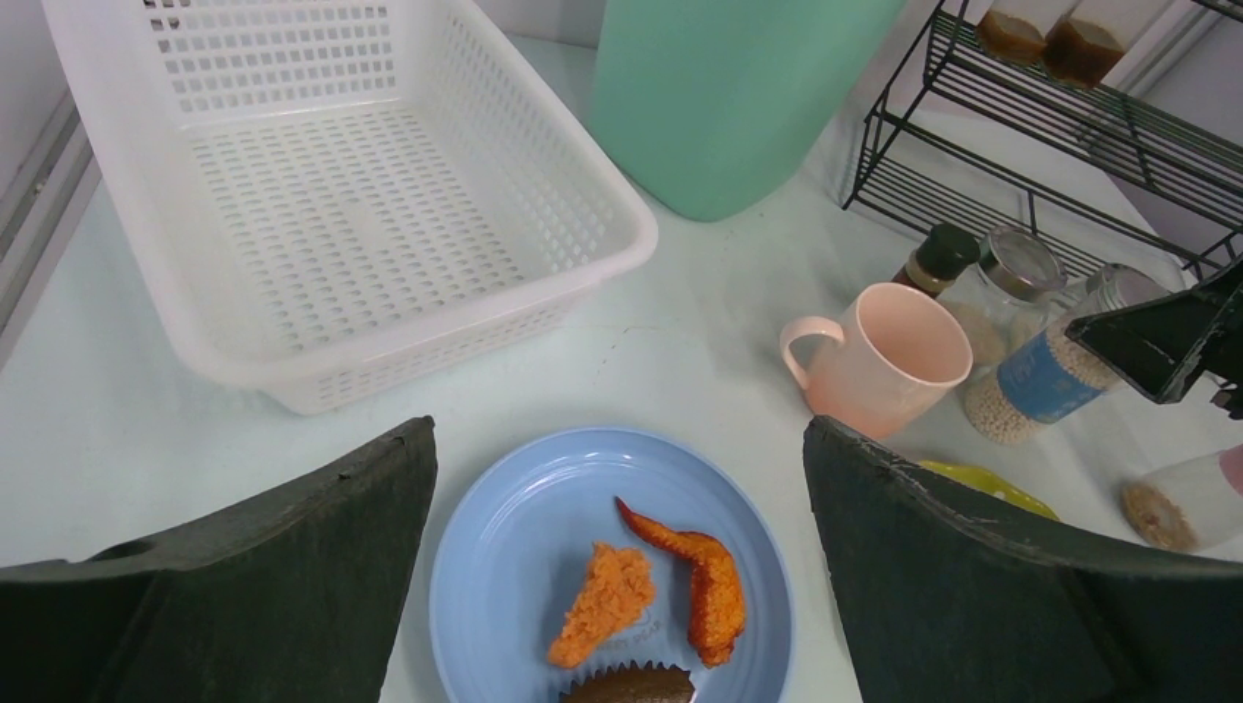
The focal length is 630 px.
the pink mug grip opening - 12 centimetres
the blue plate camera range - 36 centimetres
